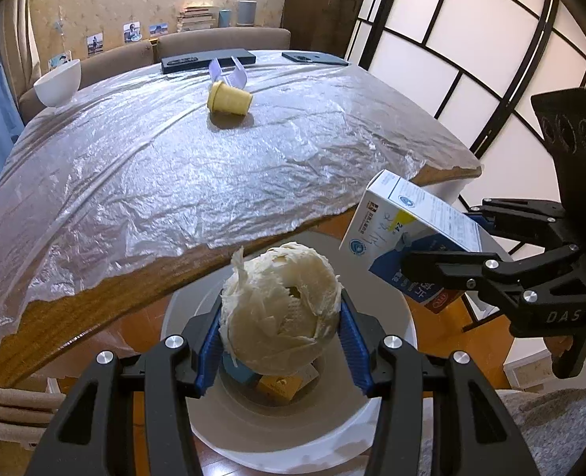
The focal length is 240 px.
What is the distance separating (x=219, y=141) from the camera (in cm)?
19.7

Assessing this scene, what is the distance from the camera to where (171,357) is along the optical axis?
2.58 inches

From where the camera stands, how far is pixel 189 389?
0.060 m

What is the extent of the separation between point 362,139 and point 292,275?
205mm

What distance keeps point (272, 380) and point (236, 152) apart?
320 mm

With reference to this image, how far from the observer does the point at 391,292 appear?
0.278 meters

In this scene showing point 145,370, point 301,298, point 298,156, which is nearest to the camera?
point 145,370

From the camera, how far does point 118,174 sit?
0.517ft

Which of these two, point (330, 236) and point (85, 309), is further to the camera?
point (330, 236)

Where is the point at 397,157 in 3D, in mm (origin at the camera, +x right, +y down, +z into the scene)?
(113, -87, 237)

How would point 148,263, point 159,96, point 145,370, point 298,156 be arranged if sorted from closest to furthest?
point 145,370 → point 148,263 → point 298,156 → point 159,96

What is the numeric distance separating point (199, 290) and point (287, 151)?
0.549 ft

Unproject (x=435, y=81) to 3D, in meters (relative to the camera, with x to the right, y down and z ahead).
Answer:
(0.656, -0.705, 0.797)

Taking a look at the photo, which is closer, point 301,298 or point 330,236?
point 301,298

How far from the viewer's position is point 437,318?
1054 millimetres

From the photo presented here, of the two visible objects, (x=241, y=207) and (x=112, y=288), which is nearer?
(x=112, y=288)

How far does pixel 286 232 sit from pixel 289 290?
0.070m

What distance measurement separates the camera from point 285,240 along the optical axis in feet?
0.532

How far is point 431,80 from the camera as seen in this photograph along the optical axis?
80.6cm

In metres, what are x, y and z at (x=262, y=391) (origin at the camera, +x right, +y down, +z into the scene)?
(-0.045, 0.241, 0.325)

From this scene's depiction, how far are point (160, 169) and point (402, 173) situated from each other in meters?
0.221

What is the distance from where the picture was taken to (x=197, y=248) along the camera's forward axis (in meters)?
0.138

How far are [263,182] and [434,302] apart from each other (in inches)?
5.67
